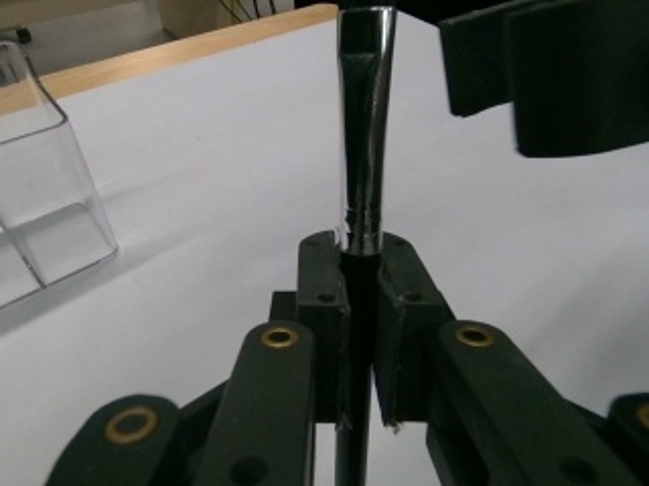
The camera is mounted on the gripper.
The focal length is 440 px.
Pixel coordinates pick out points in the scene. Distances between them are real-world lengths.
(1) how far the spot at (260, 160) from the spot at (439, 67)
Solution: about 0.23m
(2) Is the spot at (455, 385) further back in the scene than the spot at (264, 231)?
Solution: no
(3) What depth would a depth sensor at the camera report for the spot at (45, 110)?
Solution: about 0.21m
(4) Out of the spot at (35, 298) and the spot at (260, 160), which is closer in?
Solution: the spot at (35, 298)
(5) Estimate the camera's range to the spot at (138, 284).
Solution: about 0.23m
